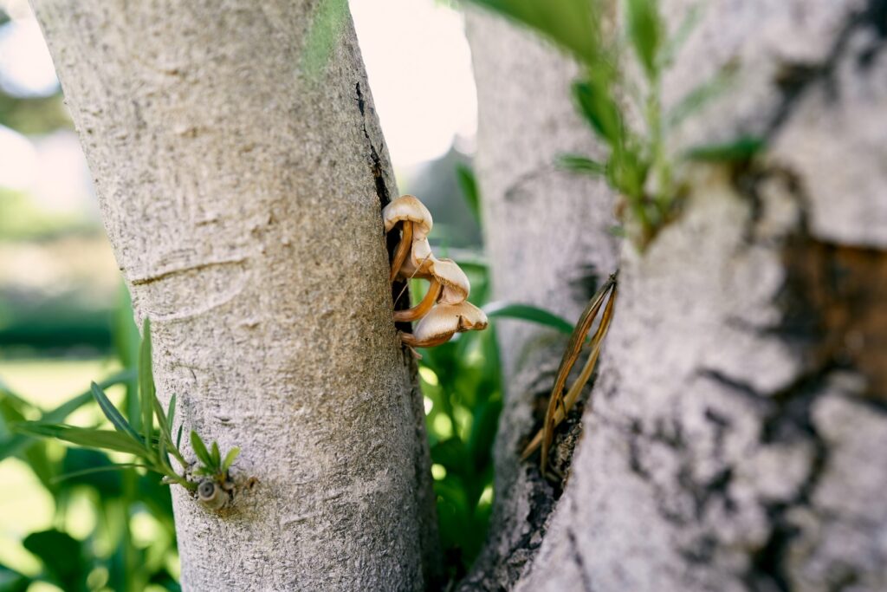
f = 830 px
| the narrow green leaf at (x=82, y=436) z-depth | 30.2 cm |
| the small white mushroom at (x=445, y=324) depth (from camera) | 34.2 cm |
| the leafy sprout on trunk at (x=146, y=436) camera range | 30.7 cm |
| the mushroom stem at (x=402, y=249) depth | 33.2 cm |
